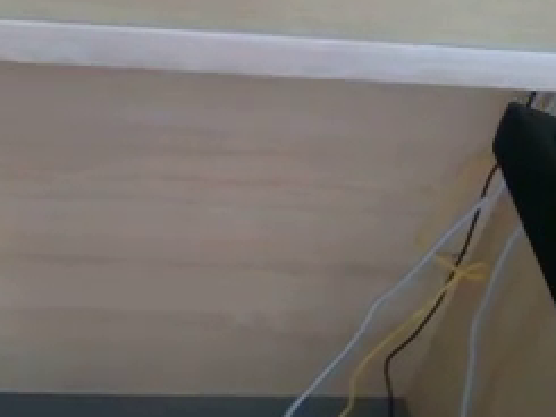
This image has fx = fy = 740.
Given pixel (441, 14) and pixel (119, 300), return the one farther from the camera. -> pixel (119, 300)
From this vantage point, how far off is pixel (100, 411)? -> approx. 1127 millimetres
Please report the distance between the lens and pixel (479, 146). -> approx. 936 millimetres
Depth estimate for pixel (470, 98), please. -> approx. 886 millimetres
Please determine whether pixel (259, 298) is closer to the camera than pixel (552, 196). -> nope
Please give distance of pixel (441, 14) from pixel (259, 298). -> approx. 763 millimetres
